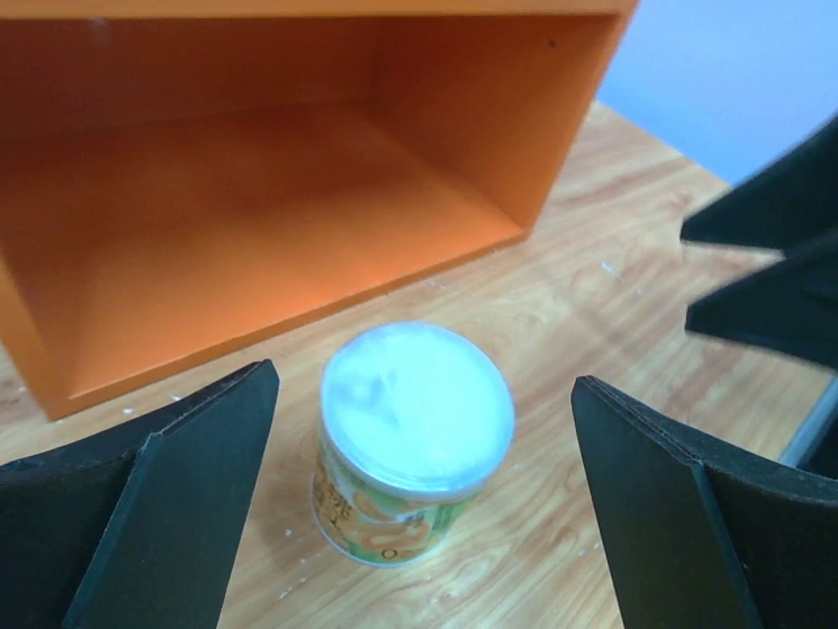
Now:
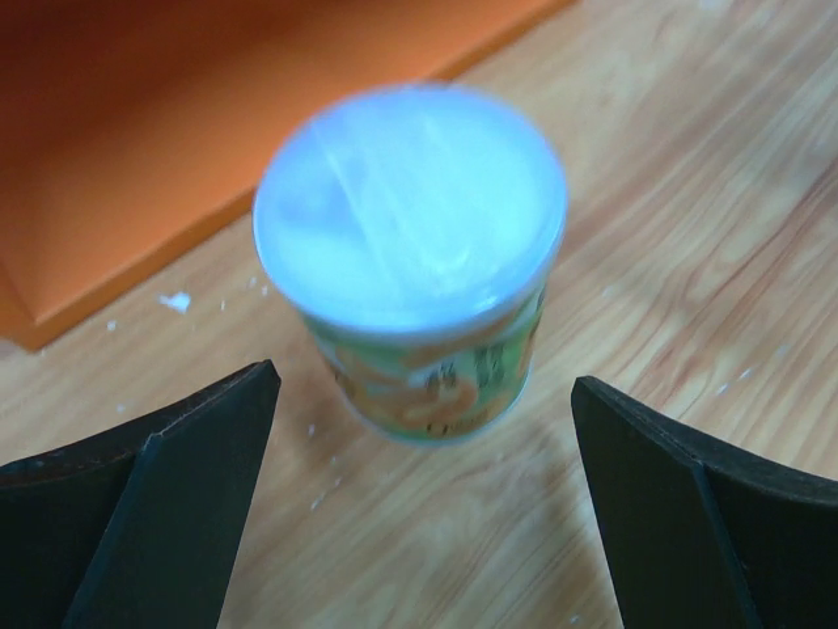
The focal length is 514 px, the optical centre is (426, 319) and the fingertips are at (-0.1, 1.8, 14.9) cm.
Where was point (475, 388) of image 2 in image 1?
[430, 529]
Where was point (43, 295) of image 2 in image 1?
[78, 375]
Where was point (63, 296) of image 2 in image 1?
[97, 382]
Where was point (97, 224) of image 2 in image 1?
[133, 325]
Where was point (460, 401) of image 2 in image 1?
[416, 537]
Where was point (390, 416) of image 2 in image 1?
[360, 538]
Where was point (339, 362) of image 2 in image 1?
[351, 498]
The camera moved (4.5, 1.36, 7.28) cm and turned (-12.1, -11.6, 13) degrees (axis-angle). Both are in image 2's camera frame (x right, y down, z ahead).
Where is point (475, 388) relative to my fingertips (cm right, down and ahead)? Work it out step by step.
Same point in image 1: (430, 529)
Lens distortion: small
With the camera's turn undone = (430, 529) rotated by (12.1, 11.6, -13) degrees = (566, 398)
Parallax in x = 566 - 475 = 91 px
Pixels from centre = 566 - 426 = 140 px
Depth = (focal length * move right - pixels from centre * move ahead) / parallax = (514 * 4.5 - 140 * 7.28) / 91 = (2313 - 1019.2) / 91 = 1293.8 / 91 = 14.2 cm
Right of the camera = (x - centre x) * depth / focal length = (475 - 426) * 14.2 / 514 = 1.4 cm
Down from the camera = (y - centre y) * depth / focal length = (388 - 319) * 14.2 / 514 = 1.9 cm
From the fingertips = (right, down, depth) - fingertips = (1.4, 1.9, 14.2) - (-0.1, 1.8, 14.9) = (1.5, 0.1, -0.7) cm
Would closing now pinch that exact spot? yes
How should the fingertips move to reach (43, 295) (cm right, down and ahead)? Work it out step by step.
Same point in image 1: (78, 375)
Lens distortion: small
With the camera's turn undone = (78, 375) rotated by (12.1, 11.6, -13) degrees = (223, 324)
Parallax in x = 223 - 43 = 180 px
Pixels from centre = 223 - 426 = -203 px
Depth = (focal length * move right - pixels from centre * move ahead) / parallax = (514 * 4.5 - (-203) * 7.28) / 180 = (2313 - (-1477.84)) / 180 = 3790.84 / 180 = 21.1 cm
Right of the camera ~ -16.0 cm
Down from the camera ~ -1.0 cm
From the fingertips = (right, down, depth) - fingertips = (-16.0, -1.0, 21.1) - (-0.1, 1.8, 14.9) = (-15.9, -2.8, 6.2) cm
Would closing now pinch that exact spot? no
